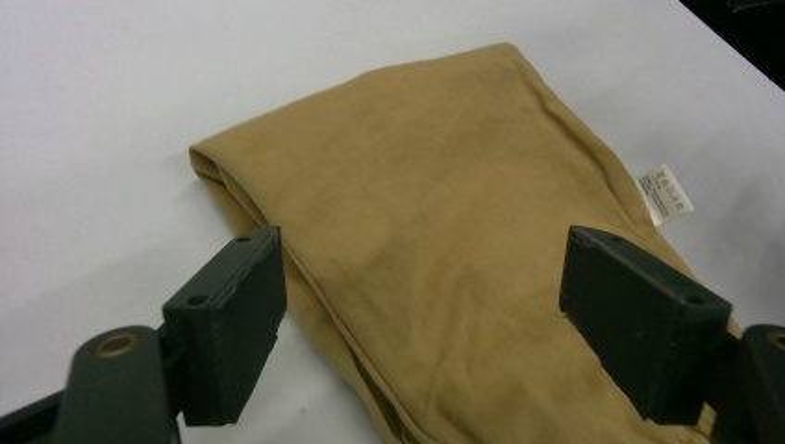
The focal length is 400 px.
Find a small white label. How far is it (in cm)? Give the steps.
Position in the image: (663, 195)
Endpoints: (651, 170), (674, 217)
Apparent size = sqrt((674 - 651)^2 + (217 - 170)^2) = 52 px
Real size: about 2.4 cm
Depth = focal length * real size / apparent size = 400 * 2.4 / 52 = 18.5 cm
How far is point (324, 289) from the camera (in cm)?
13.0
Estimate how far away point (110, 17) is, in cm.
18.3
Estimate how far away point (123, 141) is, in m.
0.159
